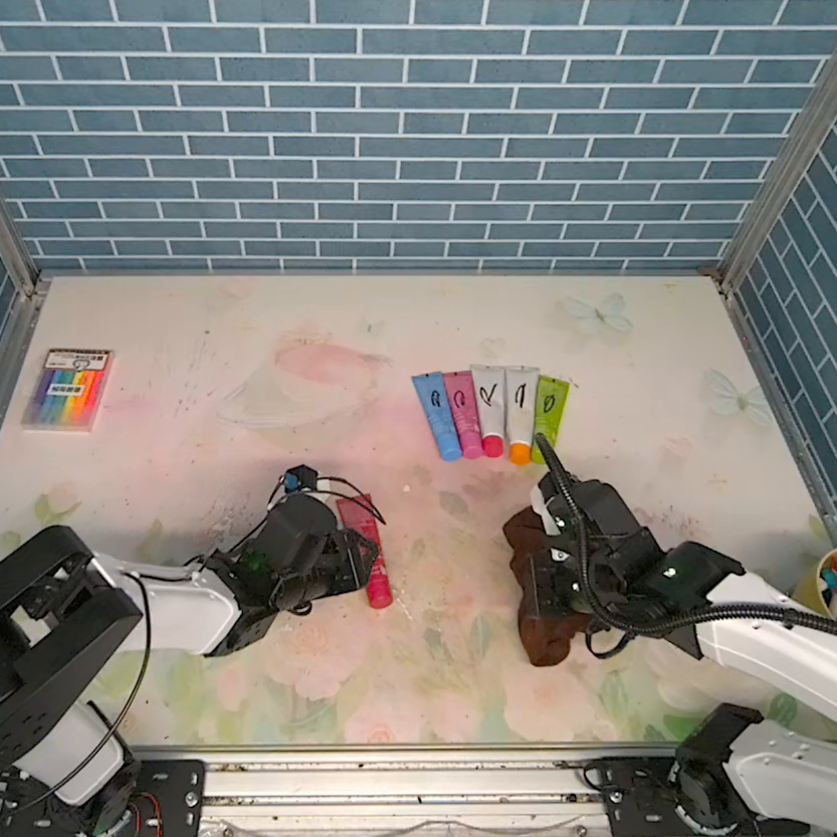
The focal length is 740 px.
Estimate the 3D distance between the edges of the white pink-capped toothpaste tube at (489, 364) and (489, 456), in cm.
15.2
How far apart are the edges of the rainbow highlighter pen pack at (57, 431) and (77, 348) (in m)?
0.12
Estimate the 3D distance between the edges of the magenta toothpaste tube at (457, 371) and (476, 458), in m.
0.14
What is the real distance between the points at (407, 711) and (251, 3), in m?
0.85
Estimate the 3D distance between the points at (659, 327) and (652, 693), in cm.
57.3
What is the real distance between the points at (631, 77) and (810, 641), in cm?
74.1
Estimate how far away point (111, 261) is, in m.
1.26
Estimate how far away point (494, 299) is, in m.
1.21
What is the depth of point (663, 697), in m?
0.82
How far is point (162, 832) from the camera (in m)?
0.73
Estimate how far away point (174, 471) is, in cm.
100.6
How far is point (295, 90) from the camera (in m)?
1.01
